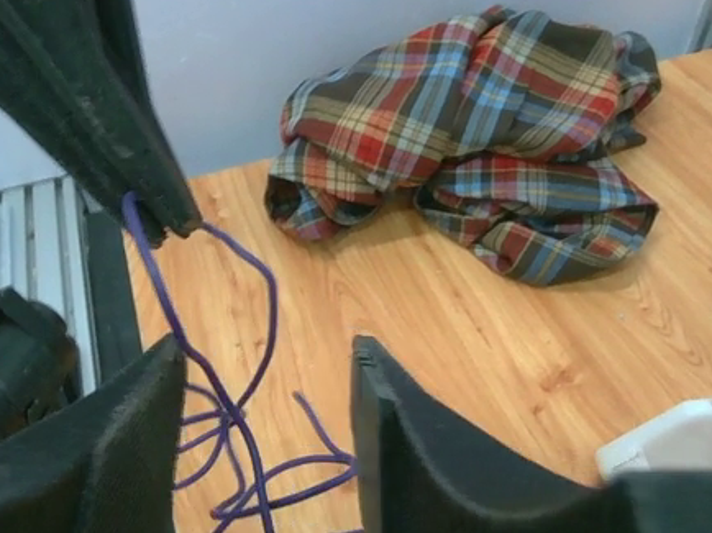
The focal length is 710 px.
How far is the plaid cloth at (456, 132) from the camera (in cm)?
59.8
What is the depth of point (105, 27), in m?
0.152
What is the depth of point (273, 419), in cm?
50.1
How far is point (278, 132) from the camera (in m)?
0.734
